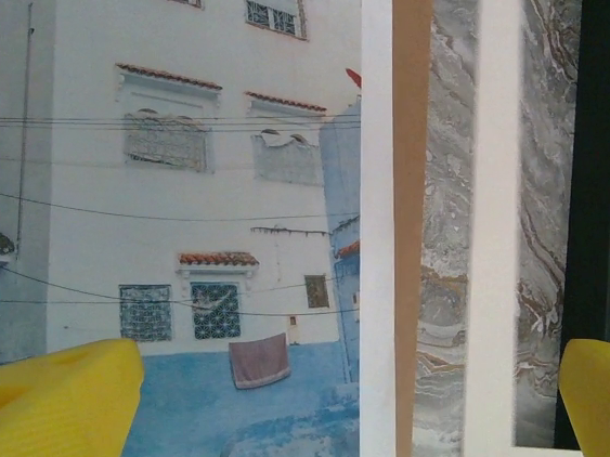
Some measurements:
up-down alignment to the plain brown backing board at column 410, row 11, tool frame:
2.7 inches up
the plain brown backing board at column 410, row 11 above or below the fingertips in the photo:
above
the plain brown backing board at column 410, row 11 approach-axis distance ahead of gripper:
6.3 inches
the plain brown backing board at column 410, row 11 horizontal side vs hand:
right
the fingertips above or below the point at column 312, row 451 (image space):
above
